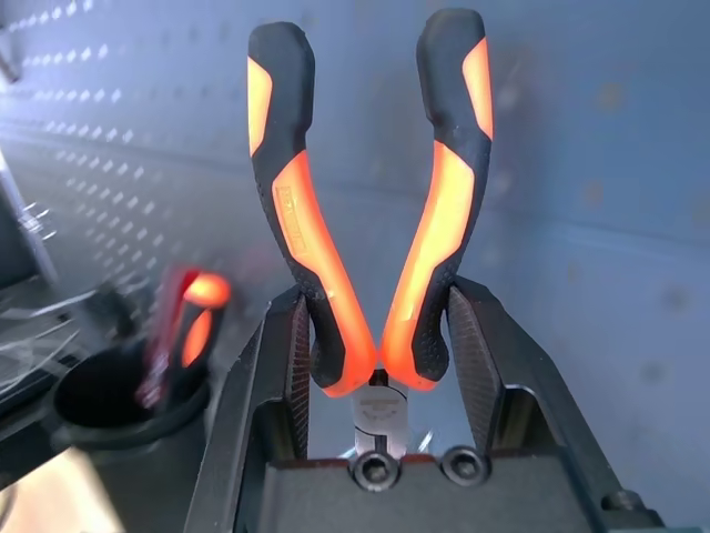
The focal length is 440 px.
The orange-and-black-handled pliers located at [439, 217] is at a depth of 10.9 cm.
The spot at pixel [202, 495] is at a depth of 6.6 cm.
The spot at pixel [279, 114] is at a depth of 10.6 cm.
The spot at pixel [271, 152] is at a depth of 10.8 cm.
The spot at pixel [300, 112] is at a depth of 10.7 cm.
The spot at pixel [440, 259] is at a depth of 10.9 cm.
